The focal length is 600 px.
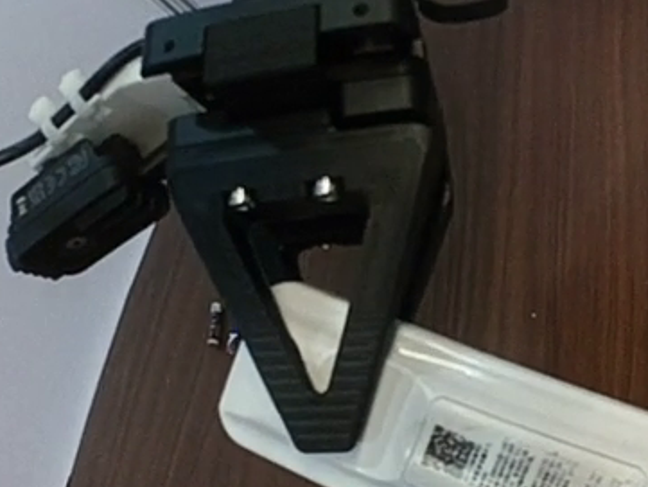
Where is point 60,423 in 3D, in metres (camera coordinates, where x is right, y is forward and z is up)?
(-0.310, 0.641, -0.204)

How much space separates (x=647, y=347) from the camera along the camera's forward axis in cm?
27.6

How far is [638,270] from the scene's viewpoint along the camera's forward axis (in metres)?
0.299

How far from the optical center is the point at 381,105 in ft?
0.425

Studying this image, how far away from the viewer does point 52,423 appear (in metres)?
0.634

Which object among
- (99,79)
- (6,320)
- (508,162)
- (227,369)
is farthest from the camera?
(6,320)

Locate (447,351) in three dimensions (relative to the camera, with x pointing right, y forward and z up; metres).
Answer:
(0.030, 0.144, -0.026)

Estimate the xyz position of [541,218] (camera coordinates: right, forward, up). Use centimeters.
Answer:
(13.6, 36.2, 1.6)

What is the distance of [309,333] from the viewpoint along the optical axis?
152mm

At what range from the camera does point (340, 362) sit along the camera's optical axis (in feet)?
0.462

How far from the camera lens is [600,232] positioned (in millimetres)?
327

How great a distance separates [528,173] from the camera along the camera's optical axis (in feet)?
1.268

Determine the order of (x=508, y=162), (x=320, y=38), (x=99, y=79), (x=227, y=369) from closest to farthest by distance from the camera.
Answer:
(x=320, y=38)
(x=99, y=79)
(x=508, y=162)
(x=227, y=369)

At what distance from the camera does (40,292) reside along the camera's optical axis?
25.87 inches

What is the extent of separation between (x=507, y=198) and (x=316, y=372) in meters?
0.277

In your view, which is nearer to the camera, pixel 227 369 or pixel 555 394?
pixel 555 394

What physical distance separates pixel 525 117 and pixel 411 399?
0.325 meters

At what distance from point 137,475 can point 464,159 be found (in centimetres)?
39.9

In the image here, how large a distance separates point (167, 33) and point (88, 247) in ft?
0.295

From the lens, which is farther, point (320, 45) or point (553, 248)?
point (553, 248)

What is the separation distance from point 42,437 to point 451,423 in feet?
2.054

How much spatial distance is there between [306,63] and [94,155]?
83 millimetres

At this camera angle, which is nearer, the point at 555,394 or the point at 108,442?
the point at 555,394
